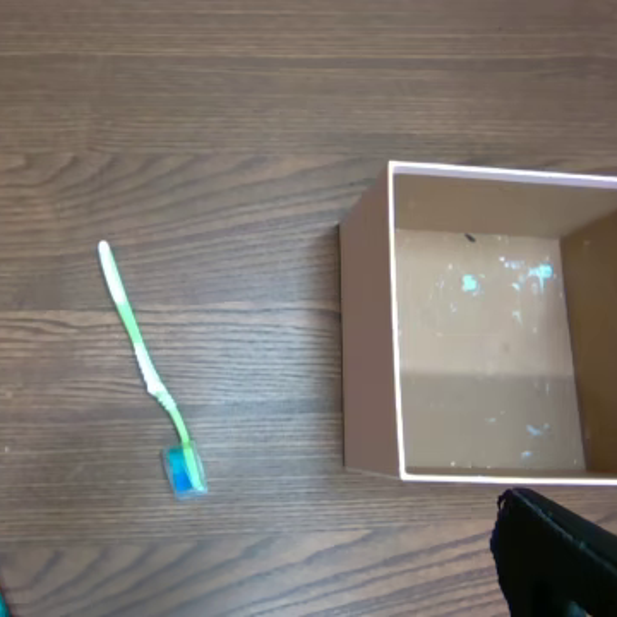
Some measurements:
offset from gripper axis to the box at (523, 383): right 22.3 centimeters, down 16.0 centimeters
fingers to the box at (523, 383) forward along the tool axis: 28.0 centimeters
